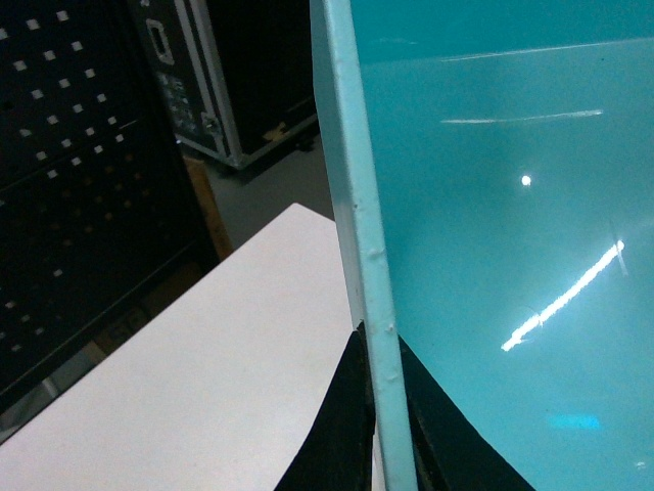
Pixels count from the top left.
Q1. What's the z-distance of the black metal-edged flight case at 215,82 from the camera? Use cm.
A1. 133.2

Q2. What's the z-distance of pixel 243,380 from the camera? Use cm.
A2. 42.4

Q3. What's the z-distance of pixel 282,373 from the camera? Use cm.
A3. 42.9

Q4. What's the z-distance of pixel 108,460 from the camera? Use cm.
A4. 37.3

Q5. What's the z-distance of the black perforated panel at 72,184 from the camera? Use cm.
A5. 61.4

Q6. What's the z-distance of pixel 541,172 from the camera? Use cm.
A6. 17.7

